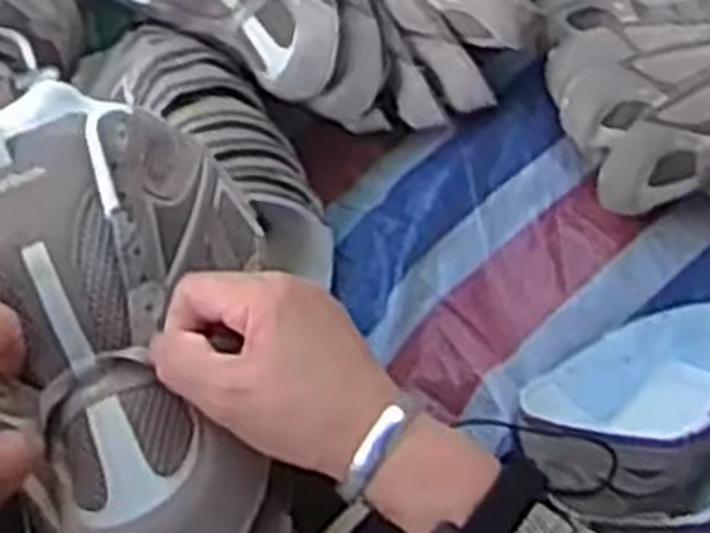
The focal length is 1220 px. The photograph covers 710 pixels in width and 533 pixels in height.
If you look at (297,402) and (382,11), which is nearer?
(297,402)

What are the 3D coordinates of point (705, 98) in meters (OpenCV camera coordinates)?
(0.285, -0.136, 0.973)

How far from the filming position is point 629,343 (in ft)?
3.302

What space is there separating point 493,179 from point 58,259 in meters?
0.606

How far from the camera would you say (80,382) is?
513 mm

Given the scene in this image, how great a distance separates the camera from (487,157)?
1.070m

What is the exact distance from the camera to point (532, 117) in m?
1.090

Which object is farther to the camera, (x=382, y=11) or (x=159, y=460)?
(x=382, y=11)

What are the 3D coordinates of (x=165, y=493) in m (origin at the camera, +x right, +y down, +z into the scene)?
(-0.073, 0.088, 0.479)

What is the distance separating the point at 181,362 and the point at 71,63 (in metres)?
0.582

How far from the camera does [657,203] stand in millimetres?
1007

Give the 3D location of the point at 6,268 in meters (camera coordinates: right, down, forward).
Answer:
(-0.148, 0.001, 0.525)

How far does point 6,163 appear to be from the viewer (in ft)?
1.748

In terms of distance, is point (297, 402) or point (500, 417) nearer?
point (297, 402)

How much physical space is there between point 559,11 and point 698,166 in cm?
18.9

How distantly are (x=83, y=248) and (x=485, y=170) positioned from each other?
0.596 m

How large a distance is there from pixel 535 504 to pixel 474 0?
2.031 feet

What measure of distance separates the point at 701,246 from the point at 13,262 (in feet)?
2.225

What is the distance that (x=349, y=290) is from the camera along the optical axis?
1.042 meters

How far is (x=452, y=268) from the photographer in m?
1.040

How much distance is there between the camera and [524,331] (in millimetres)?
1021
